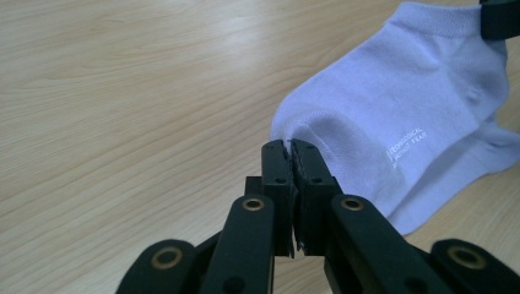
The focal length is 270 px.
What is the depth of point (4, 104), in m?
0.215
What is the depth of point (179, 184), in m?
0.191
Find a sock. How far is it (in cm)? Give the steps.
Location: (406, 94)
Edge pixels: (353, 50), (447, 147)
Span in pixels = √((447 - 353)² + (147 - 50)²) = 135 px
True span ≈ 8.0 cm
Depth = focal length · true span / span in pixels = 270 · 8.0 / 135 = 16.0 cm
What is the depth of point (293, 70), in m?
0.263
